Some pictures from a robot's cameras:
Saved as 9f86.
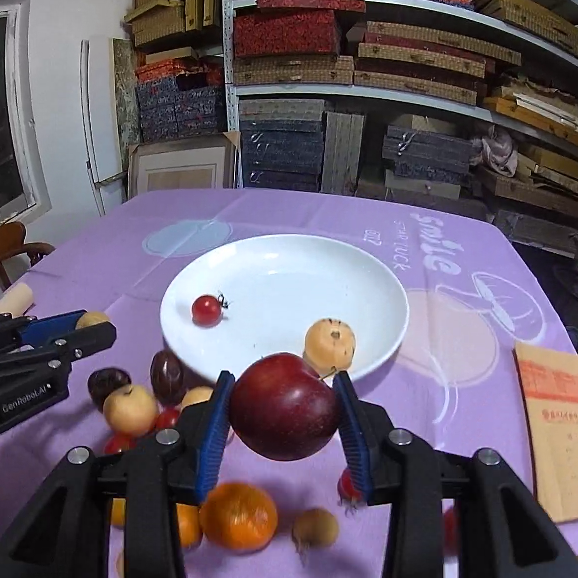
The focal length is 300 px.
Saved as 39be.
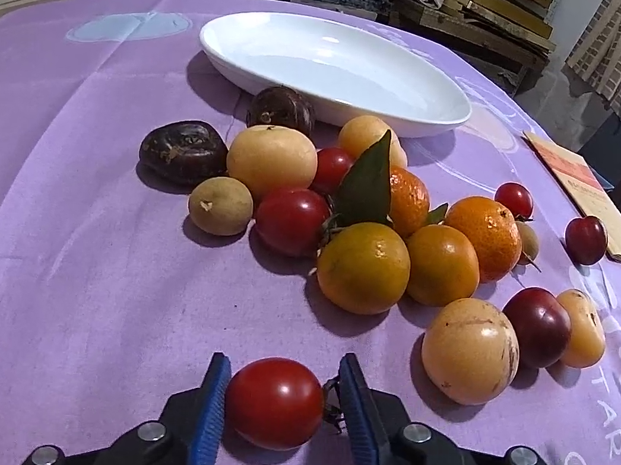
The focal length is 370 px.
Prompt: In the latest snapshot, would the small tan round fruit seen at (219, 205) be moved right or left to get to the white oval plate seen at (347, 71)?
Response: Right.

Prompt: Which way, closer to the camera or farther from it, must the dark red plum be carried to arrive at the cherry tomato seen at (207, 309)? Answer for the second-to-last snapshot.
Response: Farther.

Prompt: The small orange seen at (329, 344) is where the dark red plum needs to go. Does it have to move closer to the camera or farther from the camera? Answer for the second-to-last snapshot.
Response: Farther.

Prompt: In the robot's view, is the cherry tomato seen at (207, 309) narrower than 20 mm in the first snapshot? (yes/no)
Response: No.

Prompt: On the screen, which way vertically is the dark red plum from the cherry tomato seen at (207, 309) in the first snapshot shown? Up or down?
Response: Down.

